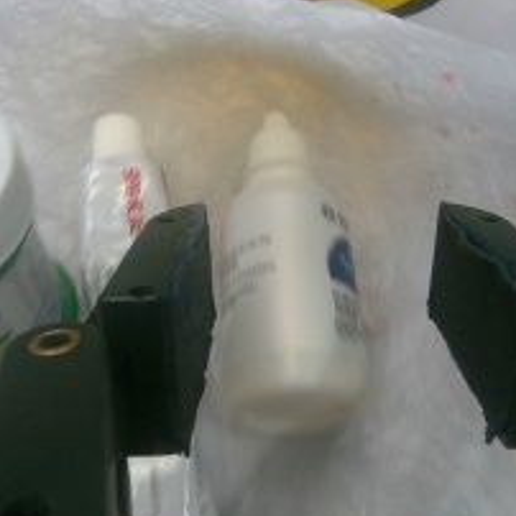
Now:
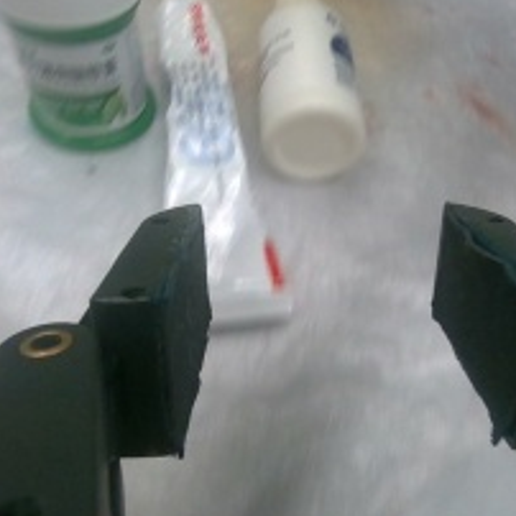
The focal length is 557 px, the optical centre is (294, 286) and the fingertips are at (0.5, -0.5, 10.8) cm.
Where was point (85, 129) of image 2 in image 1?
out of view
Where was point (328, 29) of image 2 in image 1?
[324, 230]
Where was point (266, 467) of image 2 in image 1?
out of view
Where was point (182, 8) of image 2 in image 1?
[113, 176]
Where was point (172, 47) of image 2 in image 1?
[96, 230]
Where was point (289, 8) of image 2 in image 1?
[269, 196]
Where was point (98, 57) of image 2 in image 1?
out of view
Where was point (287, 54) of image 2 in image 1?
[265, 278]
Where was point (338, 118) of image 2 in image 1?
[336, 389]
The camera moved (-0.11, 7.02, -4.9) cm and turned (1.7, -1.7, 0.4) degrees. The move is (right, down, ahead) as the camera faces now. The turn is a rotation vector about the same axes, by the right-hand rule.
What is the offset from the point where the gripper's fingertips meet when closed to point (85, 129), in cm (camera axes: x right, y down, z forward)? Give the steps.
In image 1: out of view, so can't triangulate
Depth ≈ 16.5 cm
Right of the camera = (x - centre x) · depth / focal length = (85 - 294) · 16.5 / 557 = -6.2 cm
Down from the camera = (y - centre y) · depth / focal length = (129 - 286) · 16.5 / 557 = -4.7 cm
From the fingertips = (right, down, depth) - fingertips = (-6.2, -4.7, 16.5) - (0.5, -0.5, 10.8) = (-6.7, -4.2, 5.7) cm
Is that point where the fingertips would close? no
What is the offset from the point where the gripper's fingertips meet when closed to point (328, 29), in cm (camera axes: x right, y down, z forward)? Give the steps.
In image 1: (324, 230)
Lens distortion: small
With the camera's turn undone = (324, 230) rotated by (-1.7, 1.7, -0.4) degrees = (340, 246)
Parallax in y = 246 - 29 = 217 px
Pixels from centre = 246 - 286 = -40 px
Depth = (focal length · move down - pixels from centre · move ahead) / parallax = (557 · 7.02 - (-40) · (-4.9)) / 217 = (3910.14 - 196) / 217 = 3714.14 / 217 = 17.1 cm
Right of the camera = (x - centre x) · depth / focal length = (328 - 294) · 17.1 / 557 = 1.0 cm
Down from the camera = (y - centre y) · depth / focal length = (29 - 286) · 17.1 / 557 = -7.9 cm
From the fingertips = (right, down, depth) - fingertips = (1.0, -7.9, 17.1) - (0.5, -0.5, 10.8) = (0.5, -7.4, 6.3) cm
Is that point where the fingertips would close? no
